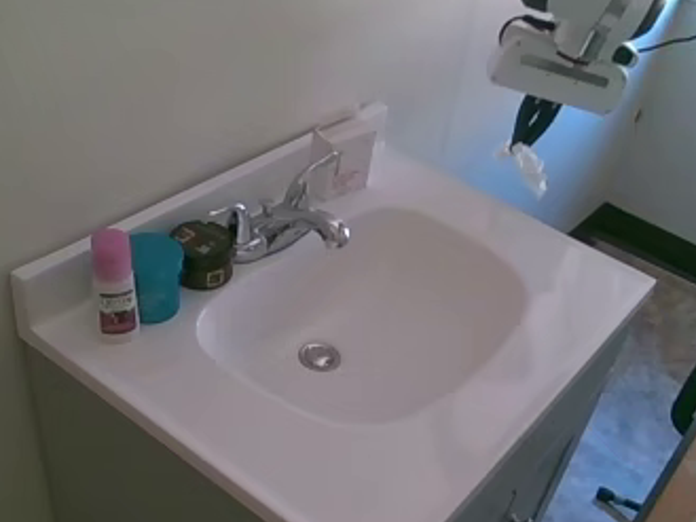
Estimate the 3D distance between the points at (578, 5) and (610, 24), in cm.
4.7
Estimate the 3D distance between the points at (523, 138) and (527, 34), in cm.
15.4
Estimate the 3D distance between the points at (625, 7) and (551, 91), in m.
0.202
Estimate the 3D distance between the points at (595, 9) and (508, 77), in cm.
18.3
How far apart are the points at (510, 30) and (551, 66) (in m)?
0.077
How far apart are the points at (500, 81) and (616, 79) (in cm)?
16.4
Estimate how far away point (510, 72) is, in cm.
113.4
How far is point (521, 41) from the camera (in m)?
1.104
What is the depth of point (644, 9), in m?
0.966
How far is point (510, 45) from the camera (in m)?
1.106
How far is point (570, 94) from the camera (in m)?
1.165
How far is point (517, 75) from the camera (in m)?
1.137
